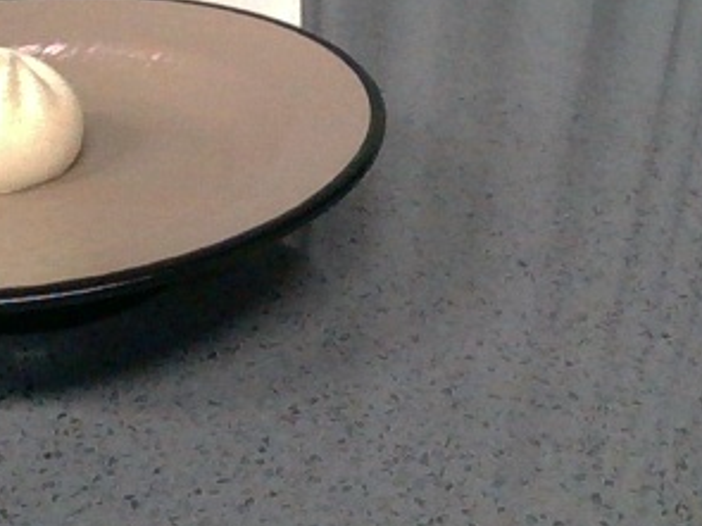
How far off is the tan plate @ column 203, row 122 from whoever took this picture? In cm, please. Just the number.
32.5
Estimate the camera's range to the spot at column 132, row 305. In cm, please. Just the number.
27.2
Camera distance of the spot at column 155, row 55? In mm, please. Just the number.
353
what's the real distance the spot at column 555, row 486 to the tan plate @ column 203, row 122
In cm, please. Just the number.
17.4
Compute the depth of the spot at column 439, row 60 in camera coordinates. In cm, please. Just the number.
47.2
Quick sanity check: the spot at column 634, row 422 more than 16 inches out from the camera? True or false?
false
